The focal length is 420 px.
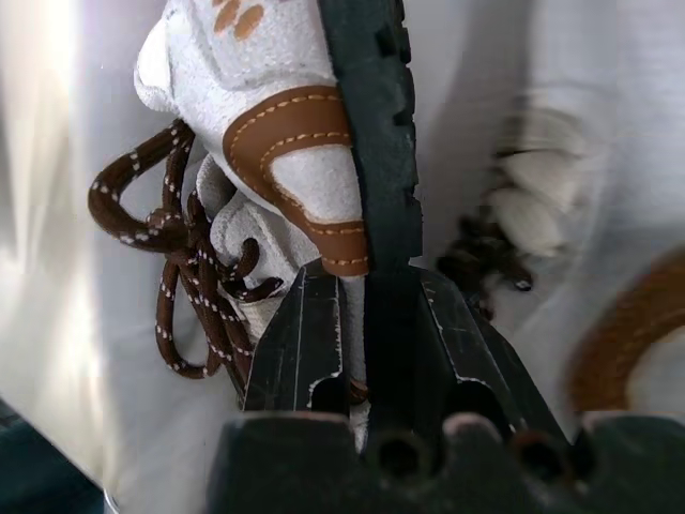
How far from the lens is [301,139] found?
2.86 inches

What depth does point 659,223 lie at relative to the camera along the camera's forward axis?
0.111 meters

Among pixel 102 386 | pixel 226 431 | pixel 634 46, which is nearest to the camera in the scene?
pixel 226 431

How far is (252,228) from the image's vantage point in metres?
0.123

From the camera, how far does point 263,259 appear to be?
0.410 feet

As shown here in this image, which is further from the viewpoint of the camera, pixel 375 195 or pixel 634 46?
pixel 634 46

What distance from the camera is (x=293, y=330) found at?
0.233 ft

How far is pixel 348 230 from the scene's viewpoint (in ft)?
0.251

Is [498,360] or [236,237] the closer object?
[498,360]

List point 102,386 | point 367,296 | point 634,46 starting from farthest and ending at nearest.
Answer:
point 102,386
point 634,46
point 367,296

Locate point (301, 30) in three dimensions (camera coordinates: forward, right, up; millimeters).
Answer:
(69, -6, 36)

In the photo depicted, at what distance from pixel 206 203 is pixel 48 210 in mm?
173

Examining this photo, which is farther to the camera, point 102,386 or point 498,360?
point 102,386

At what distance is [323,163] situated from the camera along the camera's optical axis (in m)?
0.074

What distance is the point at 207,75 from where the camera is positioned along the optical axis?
8.0 centimetres

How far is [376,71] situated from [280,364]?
50 millimetres

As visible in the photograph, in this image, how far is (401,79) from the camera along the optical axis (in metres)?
0.071

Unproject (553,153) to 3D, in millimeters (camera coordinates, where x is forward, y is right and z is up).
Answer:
(120, 61, 29)

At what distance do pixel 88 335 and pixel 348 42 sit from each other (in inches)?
9.43

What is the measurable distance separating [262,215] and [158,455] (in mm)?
177

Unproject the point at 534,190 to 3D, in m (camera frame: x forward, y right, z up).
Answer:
(0.122, 0.056, 0.019)

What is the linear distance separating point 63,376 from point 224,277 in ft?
0.656
